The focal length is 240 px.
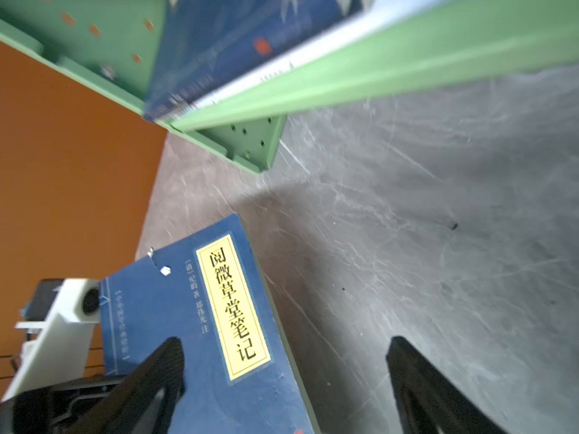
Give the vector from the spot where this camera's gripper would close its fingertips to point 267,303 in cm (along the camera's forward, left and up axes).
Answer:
(7.9, 1.3, -1.0)

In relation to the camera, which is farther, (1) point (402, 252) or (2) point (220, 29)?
(1) point (402, 252)

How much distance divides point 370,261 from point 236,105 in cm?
14.6

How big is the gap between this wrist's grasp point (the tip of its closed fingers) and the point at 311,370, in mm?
136

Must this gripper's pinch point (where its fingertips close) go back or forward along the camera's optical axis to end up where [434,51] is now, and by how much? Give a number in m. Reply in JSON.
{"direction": "back", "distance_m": 0.026}

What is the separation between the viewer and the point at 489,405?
13.6 centimetres

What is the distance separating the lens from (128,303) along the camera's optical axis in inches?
7.70

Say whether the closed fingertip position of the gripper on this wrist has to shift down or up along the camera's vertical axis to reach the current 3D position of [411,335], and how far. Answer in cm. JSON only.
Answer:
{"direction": "down", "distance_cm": 2.6}

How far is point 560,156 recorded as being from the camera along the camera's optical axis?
14.0 cm

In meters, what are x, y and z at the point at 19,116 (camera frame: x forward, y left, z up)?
(0.478, 0.550, 0.191)

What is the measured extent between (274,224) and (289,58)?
0.633 feet

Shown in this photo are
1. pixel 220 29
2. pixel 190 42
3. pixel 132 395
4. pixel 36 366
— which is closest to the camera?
pixel 132 395

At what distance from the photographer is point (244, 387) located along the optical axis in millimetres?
160

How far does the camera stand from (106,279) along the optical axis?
0.207 meters

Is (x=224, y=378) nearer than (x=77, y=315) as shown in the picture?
Yes

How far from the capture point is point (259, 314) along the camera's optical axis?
173 millimetres

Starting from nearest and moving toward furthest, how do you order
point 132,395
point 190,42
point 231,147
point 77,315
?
1. point 132,395
2. point 190,42
3. point 77,315
4. point 231,147

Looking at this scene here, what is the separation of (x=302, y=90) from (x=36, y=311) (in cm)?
24.7

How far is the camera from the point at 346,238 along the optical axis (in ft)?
0.712

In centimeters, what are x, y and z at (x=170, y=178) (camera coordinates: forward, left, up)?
(54.8, 27.2, 8.2)

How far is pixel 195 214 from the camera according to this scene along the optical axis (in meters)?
0.418

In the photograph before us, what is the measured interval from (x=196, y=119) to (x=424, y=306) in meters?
0.207

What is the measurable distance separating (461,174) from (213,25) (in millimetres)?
178

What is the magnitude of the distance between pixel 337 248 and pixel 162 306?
0.150 meters

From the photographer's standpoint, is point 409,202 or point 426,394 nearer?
point 426,394

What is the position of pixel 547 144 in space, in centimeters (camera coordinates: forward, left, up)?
(14.5, -15.1, 4.0)

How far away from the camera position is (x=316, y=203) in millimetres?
249
